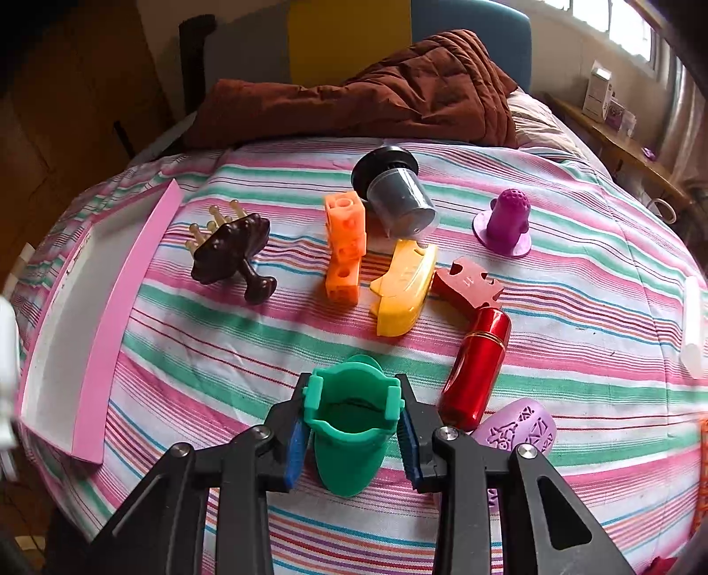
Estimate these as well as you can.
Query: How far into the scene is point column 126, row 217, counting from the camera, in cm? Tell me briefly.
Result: Maybe 25.2 centimetres.
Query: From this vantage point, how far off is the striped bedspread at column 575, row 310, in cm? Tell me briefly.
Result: About 15.8 centimetres from the camera.
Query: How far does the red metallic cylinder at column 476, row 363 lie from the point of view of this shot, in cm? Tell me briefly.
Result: 12.5 centimetres, roughly.
